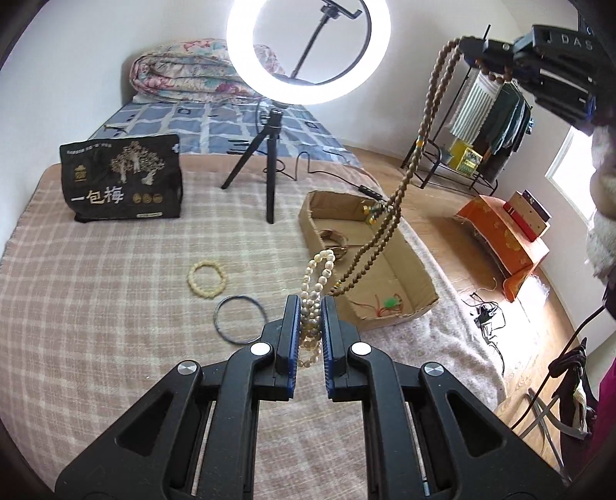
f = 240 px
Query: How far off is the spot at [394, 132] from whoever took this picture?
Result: 193.0cm
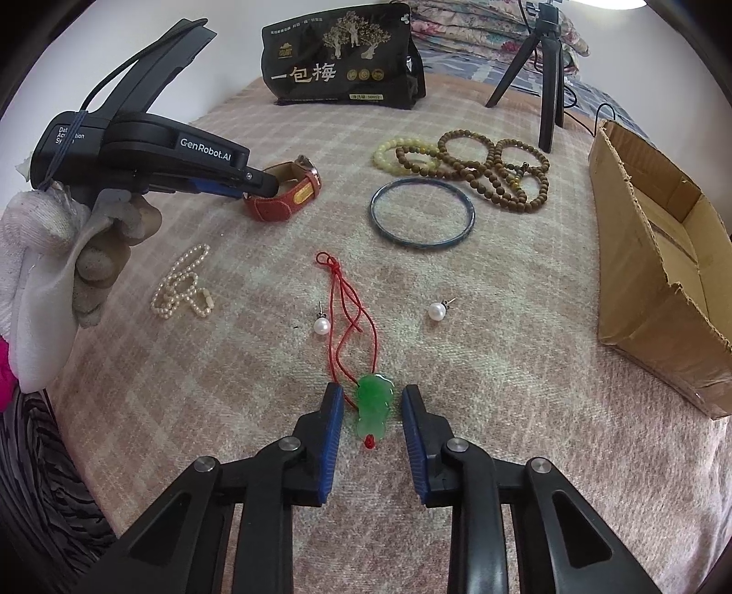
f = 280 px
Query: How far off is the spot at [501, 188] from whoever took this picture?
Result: 17.4cm
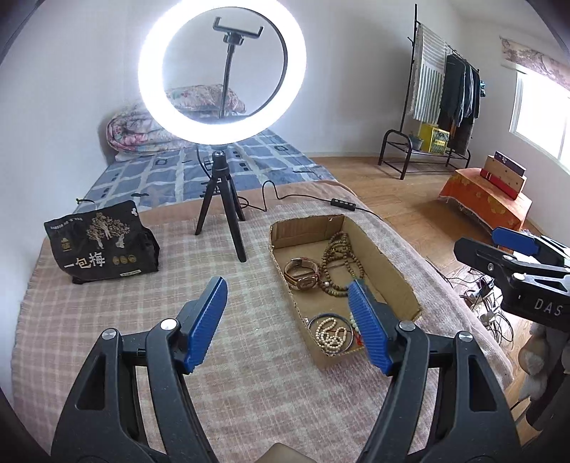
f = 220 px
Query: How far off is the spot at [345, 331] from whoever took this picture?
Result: 28.8cm
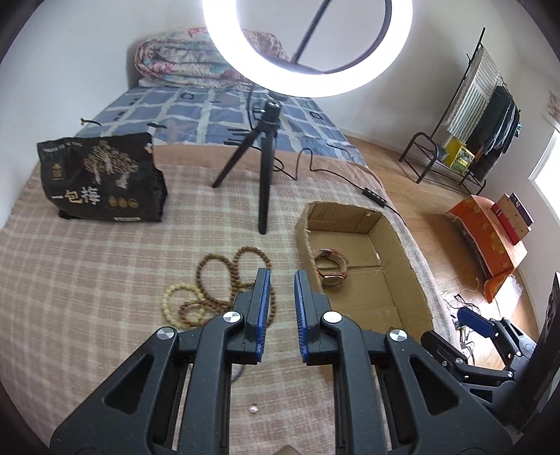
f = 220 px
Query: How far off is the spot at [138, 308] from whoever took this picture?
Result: 21.3cm
